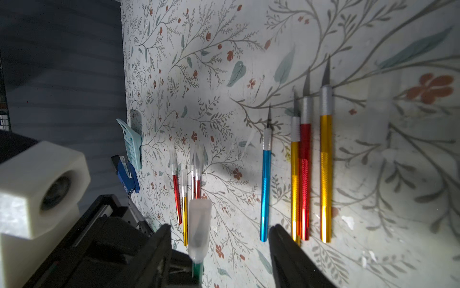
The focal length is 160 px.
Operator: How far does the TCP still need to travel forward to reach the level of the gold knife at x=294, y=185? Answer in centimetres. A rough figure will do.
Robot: Something like 5 centimetres.
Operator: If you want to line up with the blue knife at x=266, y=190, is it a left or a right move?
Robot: Easy: right.
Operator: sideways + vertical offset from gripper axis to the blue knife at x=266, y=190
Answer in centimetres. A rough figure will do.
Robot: Move the gripper 4 centimetres to the right and 3 centimetres down.
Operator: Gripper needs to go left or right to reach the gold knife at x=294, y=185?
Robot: I'd say right.
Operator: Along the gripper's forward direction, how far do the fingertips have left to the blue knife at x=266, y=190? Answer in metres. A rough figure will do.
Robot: Roughly 0.07 metres ahead of the tips.
